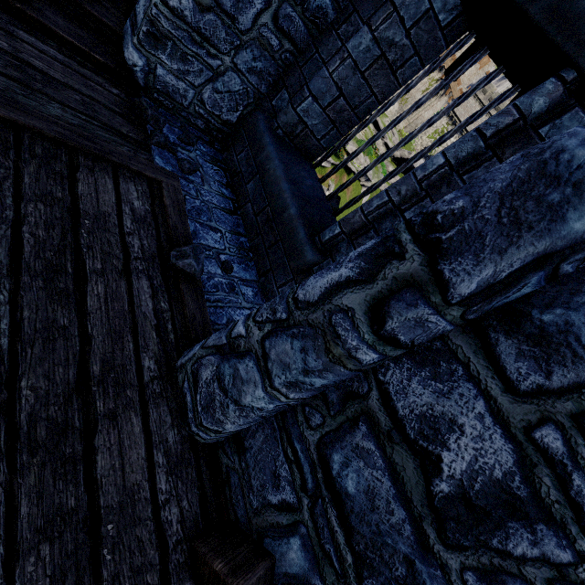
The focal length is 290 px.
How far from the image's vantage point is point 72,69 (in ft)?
8.37

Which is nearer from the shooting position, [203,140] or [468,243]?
[468,243]

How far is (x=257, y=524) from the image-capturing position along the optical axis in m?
1.63

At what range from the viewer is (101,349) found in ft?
5.44

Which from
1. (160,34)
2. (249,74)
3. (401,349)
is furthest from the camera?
(249,74)

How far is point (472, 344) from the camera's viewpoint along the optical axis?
3.59 ft

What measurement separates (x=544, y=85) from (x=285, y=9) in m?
2.31

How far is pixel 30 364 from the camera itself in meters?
1.40

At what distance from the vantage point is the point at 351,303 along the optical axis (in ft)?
3.71

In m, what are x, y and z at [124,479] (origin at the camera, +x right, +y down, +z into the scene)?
(-0.85, 0.94, 1.48)

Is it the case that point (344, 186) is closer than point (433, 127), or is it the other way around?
point (344, 186)

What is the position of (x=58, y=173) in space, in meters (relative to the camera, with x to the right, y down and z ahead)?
(-1.54, -0.78, 1.92)

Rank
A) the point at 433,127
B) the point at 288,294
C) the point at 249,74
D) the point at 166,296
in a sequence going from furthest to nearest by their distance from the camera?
the point at 433,127
the point at 249,74
the point at 166,296
the point at 288,294

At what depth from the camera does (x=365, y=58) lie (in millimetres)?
2717

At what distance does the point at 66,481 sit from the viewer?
1313mm

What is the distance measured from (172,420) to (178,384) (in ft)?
0.72

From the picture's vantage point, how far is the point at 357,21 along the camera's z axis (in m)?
2.74

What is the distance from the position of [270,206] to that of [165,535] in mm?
2574

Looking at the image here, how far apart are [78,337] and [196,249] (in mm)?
1012

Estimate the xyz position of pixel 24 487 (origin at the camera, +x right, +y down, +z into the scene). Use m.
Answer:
(-1.11, 0.81, 1.21)

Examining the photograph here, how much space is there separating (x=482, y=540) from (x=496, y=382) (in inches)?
21.7

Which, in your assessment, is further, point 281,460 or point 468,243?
point 281,460

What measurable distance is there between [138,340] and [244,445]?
92 centimetres
